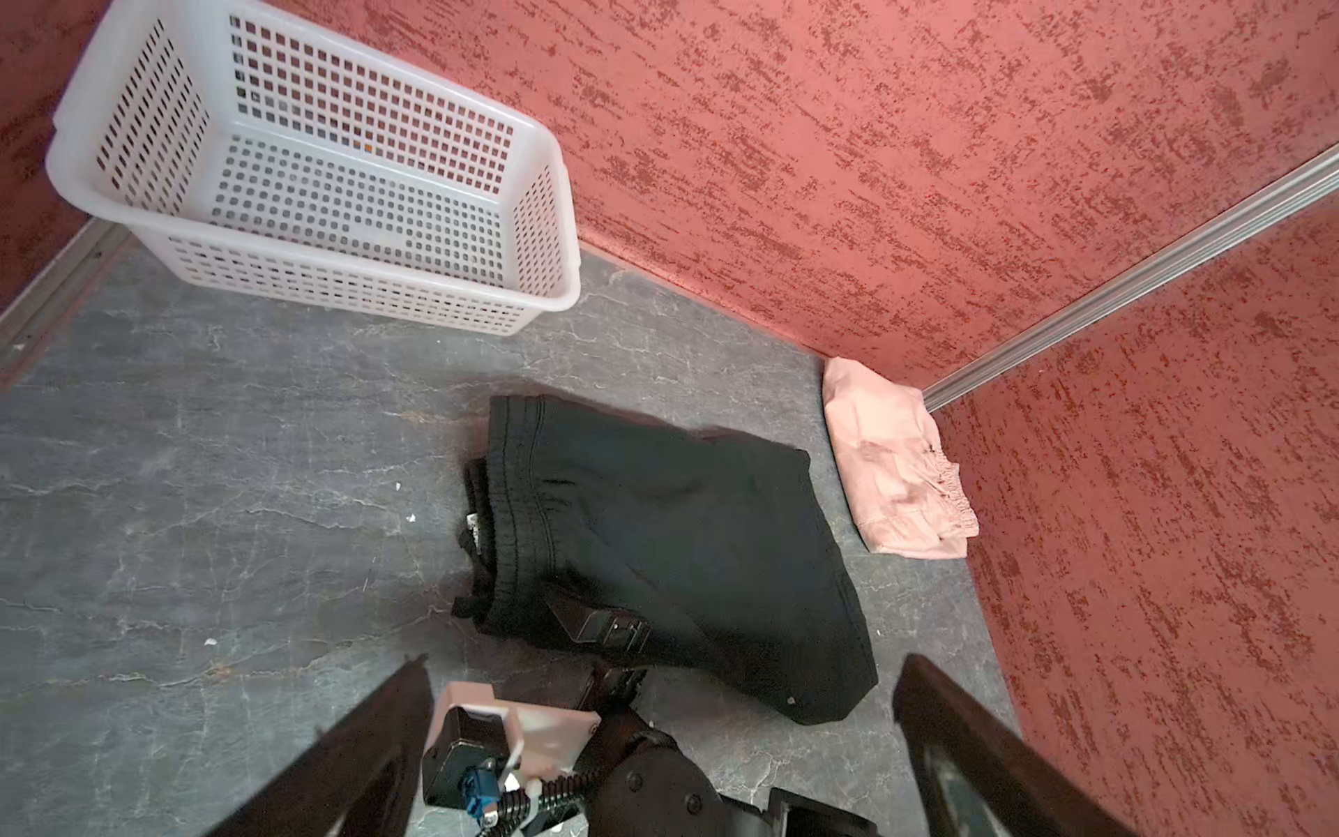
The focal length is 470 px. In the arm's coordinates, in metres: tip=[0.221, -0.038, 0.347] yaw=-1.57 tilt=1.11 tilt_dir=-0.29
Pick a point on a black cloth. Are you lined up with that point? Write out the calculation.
Black cloth: at (676, 527)
Where the gripper would land if lowered straight down: (465, 720)
Gap right in the picture: about 0.204 m
Gap up in the picture: about 0.169 m
Picture right, in the arm's axes = (cos(yaw), sin(yaw)) = (cos(-1.57), sin(-1.57)) = (0.001, -1.000)
Picture up, in the arm's axes = (-sin(yaw), cos(yaw)) = (1.000, 0.001)
Move = gap right * picture right + gap up * picture up = 0.204 * (0.001, -1.000) + 0.169 * (1.000, 0.001) = (0.169, -0.204) m
Target = tip + move = (0.221, -0.038) + (0.169, -0.204) = (0.390, -0.242) m
Distance to move = sqrt(0.169^2 + (-0.204)^2) = 0.265 m
Lined up (within 0.02 m)? 0.265 >= 0.02, so no
